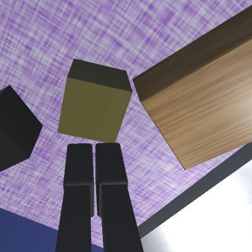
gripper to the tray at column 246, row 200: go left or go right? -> I'm going with right.
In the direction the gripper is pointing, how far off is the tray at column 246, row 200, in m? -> Approximately 0.048 metres.
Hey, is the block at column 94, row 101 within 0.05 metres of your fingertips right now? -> yes
